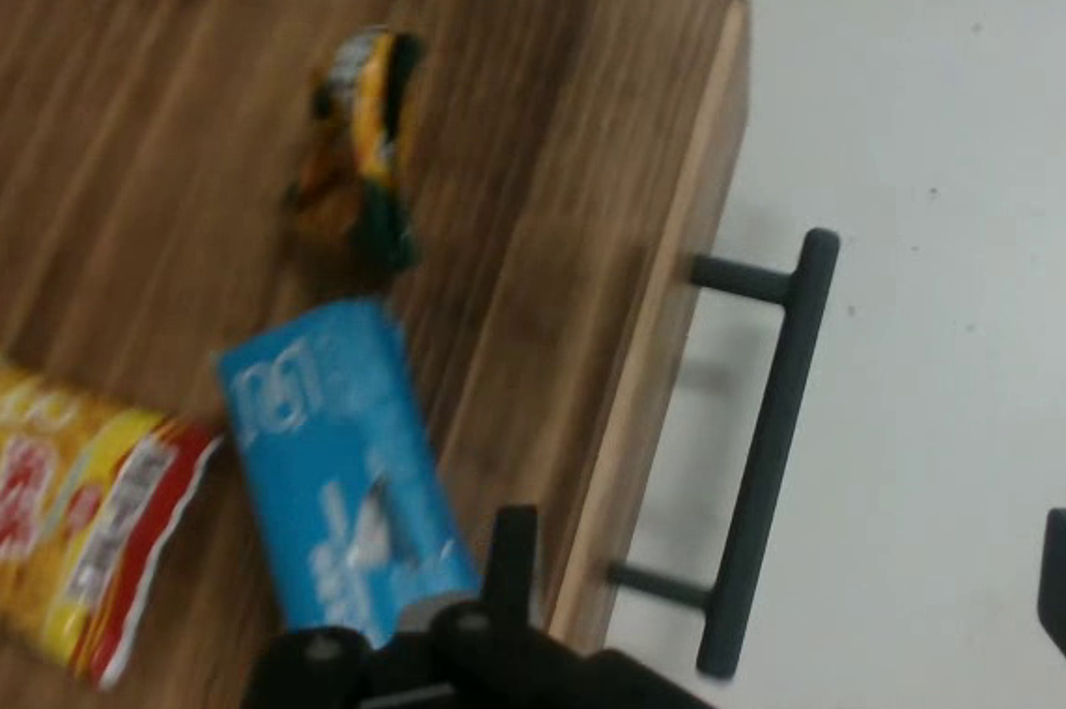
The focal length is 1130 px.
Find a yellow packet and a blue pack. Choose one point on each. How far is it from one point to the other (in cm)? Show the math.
Yellow packet: at (84, 532), depth ≈ 35.1 cm
Blue pack: at (346, 469), depth ≈ 33.9 cm
Offset across the image ≈ 8.5 cm
Depth offset = 35.1 - 33.9 = 1.2 cm
Straight-line distance = √(offset across the image² + depth offset²) = √(8.5² + 1.2²) = 8.6 cm
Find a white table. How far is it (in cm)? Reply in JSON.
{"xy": [1009, 96], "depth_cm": 54.0}
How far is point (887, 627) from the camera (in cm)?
48.0
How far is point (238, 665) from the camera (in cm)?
36.9
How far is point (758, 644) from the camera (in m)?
0.484
